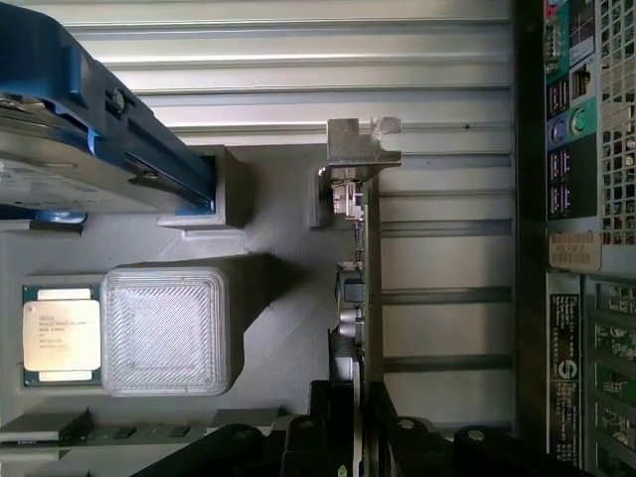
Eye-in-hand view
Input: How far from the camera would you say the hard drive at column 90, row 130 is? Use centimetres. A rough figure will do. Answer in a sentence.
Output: From the viewpoint of this photo, the hard drive at column 90, row 130 is 9 centimetres away.
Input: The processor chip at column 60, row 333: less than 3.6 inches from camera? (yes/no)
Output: No.
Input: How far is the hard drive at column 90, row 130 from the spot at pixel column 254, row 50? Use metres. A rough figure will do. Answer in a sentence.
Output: The vector from the hard drive at column 90, row 130 to the spot at pixel column 254, row 50 has a length of 0.16 metres.
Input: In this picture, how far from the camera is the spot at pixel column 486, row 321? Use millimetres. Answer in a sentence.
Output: From the viewpoint of this photo, the spot at pixel column 486, row 321 is 224 millimetres away.
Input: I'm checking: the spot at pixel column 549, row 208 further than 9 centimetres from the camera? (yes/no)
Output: Yes.
